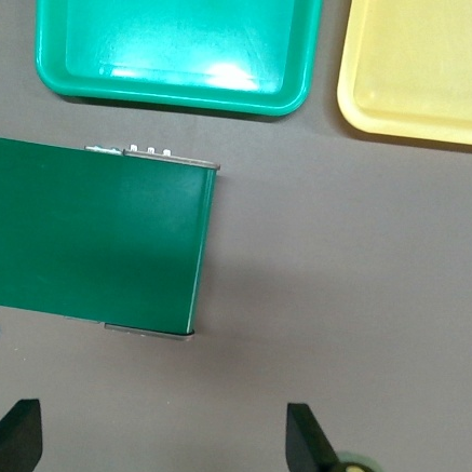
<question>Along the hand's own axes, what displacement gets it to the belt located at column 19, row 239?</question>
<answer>140 millimeters left, 55 millimeters up and 209 millimeters forward in the hand's frame.</answer>
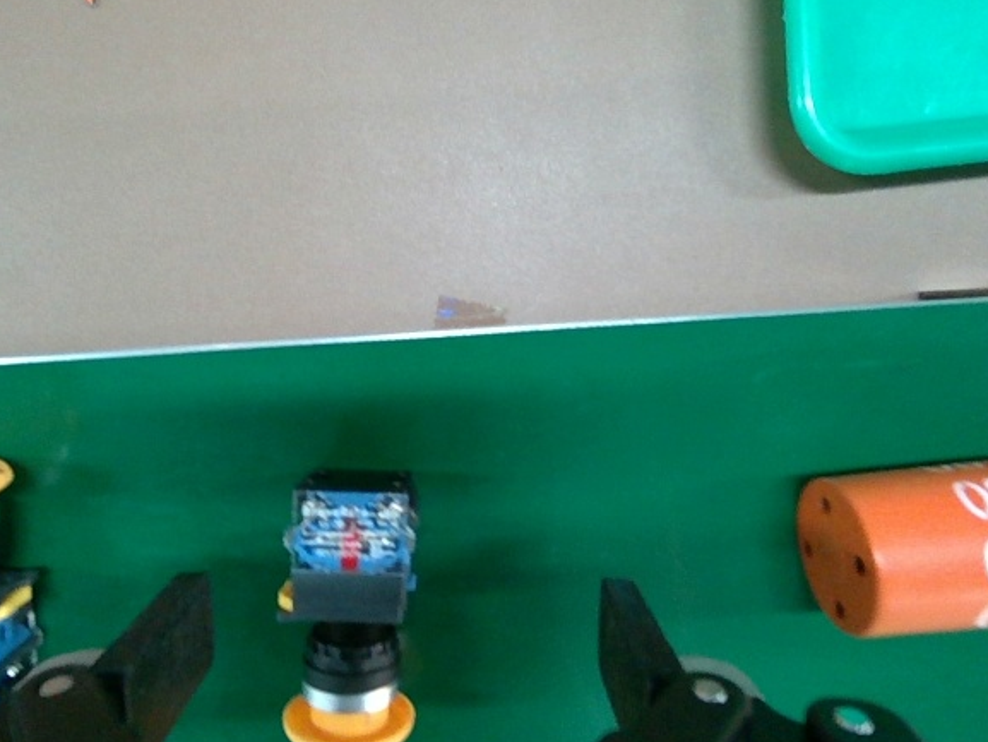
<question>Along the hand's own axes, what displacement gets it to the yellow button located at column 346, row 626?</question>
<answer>19 millimeters left, 20 millimeters down and 21 millimeters forward in the hand's frame.</answer>
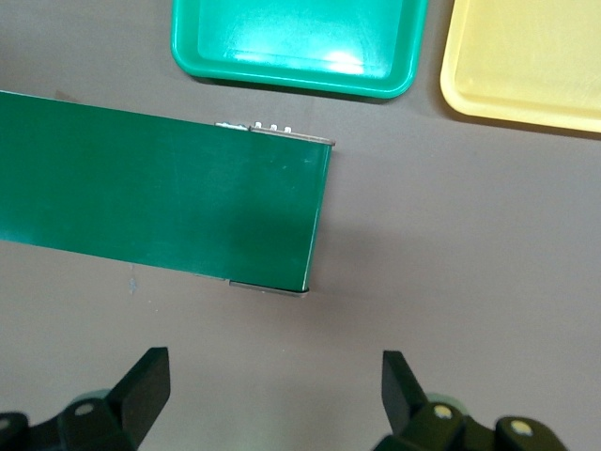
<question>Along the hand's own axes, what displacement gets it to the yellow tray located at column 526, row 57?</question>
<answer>247 millimeters right, 211 millimeters up and 236 millimeters forward in the hand's frame.</answer>
